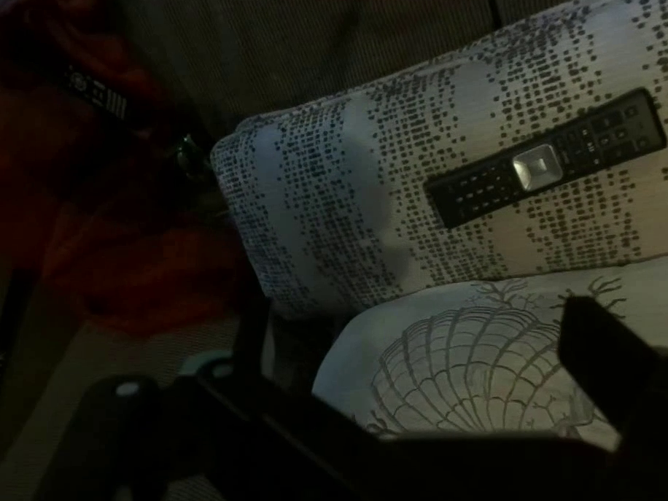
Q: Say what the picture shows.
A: A dimly lit scene shows a black remote control on a white pillow with dark dots, a pale item with a seashell drawing, some red fabric, and dark gripper parts along the bottom.
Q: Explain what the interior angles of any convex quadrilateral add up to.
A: The interior angles of any convex quadrilateral add up to 360 degrees.
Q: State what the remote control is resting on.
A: The remote control is on the white pillow with the dark dotted pattern.
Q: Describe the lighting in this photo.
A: Very dim, with dark shadows.
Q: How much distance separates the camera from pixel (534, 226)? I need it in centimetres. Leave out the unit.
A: 49.9
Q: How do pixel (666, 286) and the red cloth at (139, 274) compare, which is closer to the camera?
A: pixel (666, 286)
